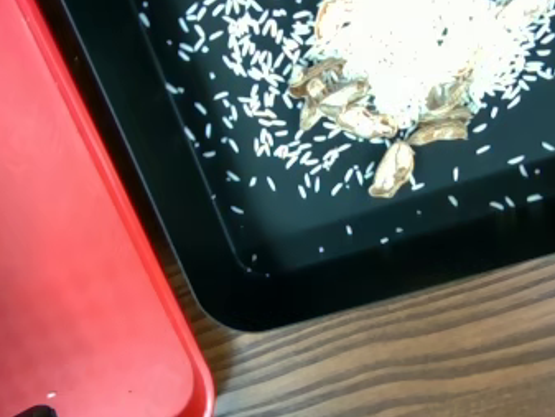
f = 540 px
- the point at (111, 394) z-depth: 29.8 cm
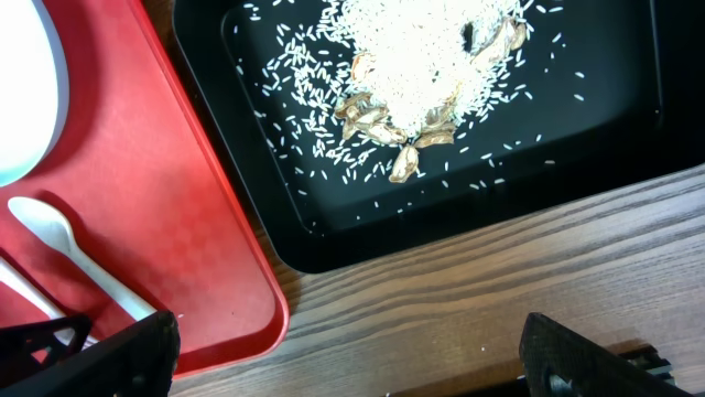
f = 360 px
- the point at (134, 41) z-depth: 23.5 cm
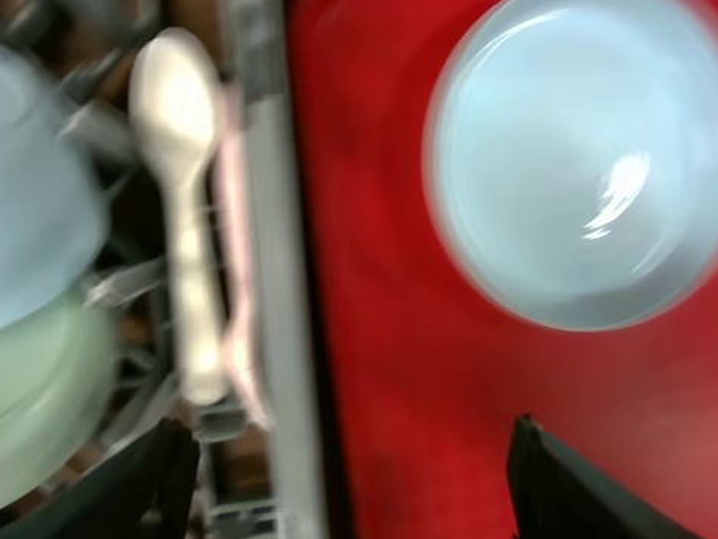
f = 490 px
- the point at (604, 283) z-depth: 27.1 cm
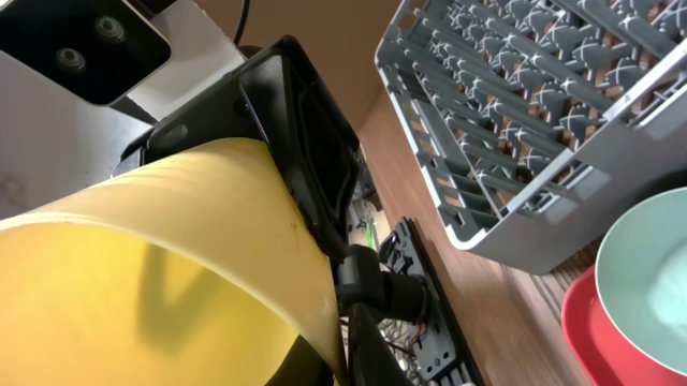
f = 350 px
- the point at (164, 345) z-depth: 10.3 cm
